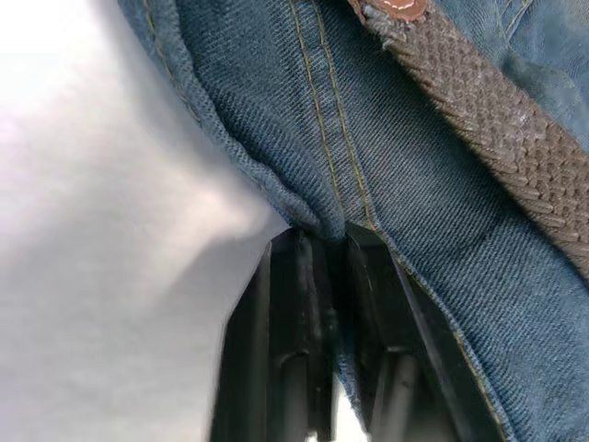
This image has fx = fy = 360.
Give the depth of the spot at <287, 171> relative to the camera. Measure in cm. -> Approximately 8.4 cm.
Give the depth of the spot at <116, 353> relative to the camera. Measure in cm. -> Approximately 8.6 cm.
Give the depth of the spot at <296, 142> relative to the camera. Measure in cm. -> Approximately 8.8 cm.
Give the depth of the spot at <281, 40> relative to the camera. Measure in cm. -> Approximately 9.4 cm.
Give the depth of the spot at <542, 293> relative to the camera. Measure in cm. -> Approximately 10.1 cm.
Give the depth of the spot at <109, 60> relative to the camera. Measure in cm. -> Approximately 8.7 cm.
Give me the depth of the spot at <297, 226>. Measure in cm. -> It's 8.3 cm away.
